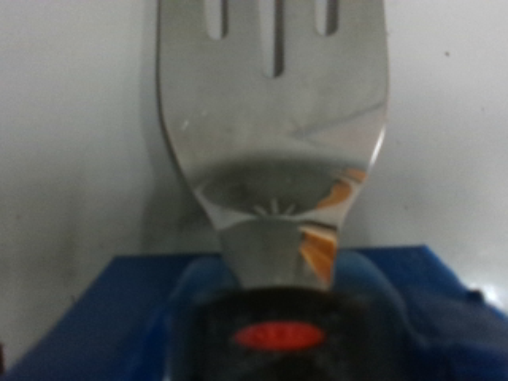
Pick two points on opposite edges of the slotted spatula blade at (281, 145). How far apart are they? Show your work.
Actual size ~ 3.7 cm
Endpoints: (170, 145), (381, 145)
Size in pixels = 381 - 170 = 211 px
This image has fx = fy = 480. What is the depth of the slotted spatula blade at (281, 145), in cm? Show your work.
Depth = focal length * actual size / size in pixels = 480 * 3.7 / 211 = 8.4 cm
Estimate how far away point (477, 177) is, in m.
0.087
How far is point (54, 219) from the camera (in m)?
0.088
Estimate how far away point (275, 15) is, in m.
0.091
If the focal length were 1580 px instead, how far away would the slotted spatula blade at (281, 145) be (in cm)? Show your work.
Depth = focal length * actual size / size in pixels = 1580 * 3.7 / 211 = 27.7 cm
